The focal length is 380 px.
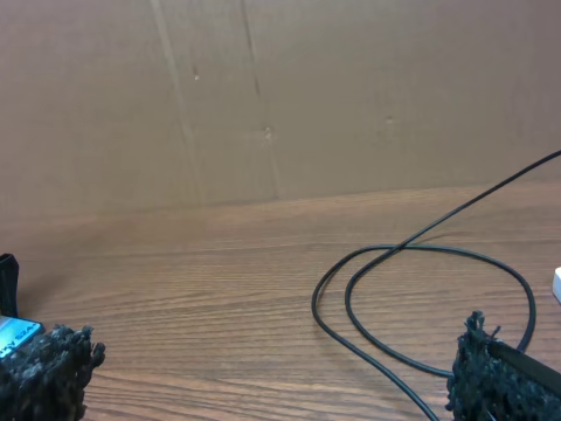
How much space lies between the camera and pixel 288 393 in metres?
0.305

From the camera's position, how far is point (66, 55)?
2.098ft

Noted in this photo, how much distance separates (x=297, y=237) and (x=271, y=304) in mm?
140

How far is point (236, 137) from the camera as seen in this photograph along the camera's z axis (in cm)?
63.6

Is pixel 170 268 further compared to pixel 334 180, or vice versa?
pixel 334 180

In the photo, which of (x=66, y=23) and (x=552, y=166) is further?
(x=66, y=23)

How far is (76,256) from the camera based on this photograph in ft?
1.971

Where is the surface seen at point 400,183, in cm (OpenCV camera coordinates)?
(19.1, -4.4, 60.8)

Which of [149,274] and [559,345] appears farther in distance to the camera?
[149,274]

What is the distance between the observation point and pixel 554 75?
19.69 inches

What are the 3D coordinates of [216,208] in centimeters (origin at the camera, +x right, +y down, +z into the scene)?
(-11.4, -0.3, 67.9)

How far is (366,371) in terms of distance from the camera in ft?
1.022

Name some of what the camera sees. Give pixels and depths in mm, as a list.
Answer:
- cardboard wall (279, 94): 590 mm

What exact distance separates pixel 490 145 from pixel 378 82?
18.9cm

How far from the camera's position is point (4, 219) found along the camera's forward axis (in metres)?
0.836

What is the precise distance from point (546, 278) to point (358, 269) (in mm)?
183

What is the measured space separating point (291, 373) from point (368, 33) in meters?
0.451

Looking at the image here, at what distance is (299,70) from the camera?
569 millimetres
